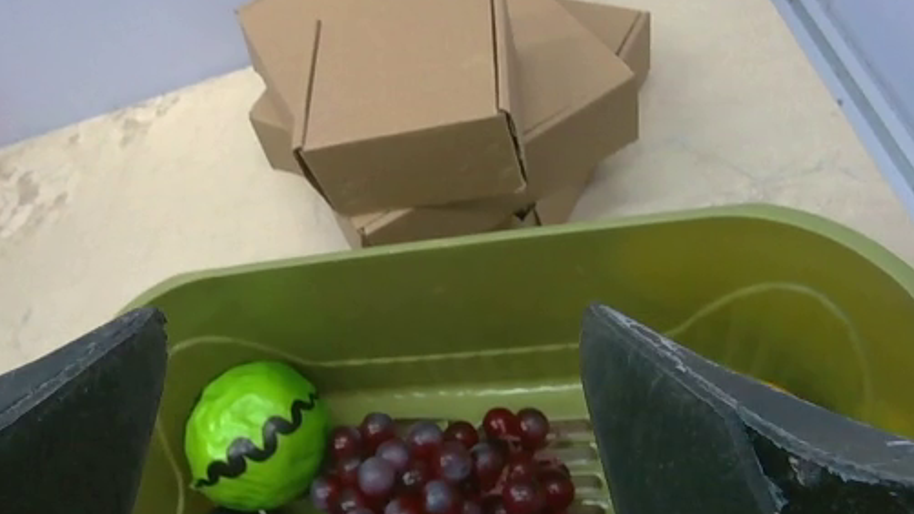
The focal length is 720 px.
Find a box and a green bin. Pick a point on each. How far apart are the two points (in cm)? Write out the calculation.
Box: at (406, 119), depth ≈ 35.7 cm
Green bin: at (446, 328), depth ≈ 39.5 cm
Gap across the image ≈ 11.1 cm
Depth gap = 39.5 − 35.7 = 3.8 cm
Distance = √(gap across the image² + depth gap²) = √(11.1² + 3.8²) = 11.7 cm
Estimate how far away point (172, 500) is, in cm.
41.6
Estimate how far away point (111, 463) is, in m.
0.120
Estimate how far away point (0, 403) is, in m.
0.092
